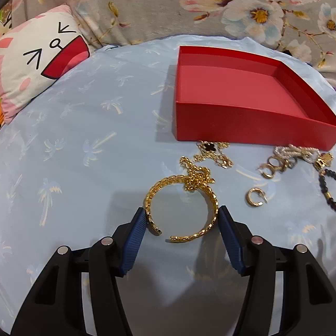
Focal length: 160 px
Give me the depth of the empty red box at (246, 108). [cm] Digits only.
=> 12.5
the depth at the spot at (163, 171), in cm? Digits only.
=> 15.0
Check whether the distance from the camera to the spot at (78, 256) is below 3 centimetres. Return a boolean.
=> False
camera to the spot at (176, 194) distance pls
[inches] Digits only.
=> 5.4
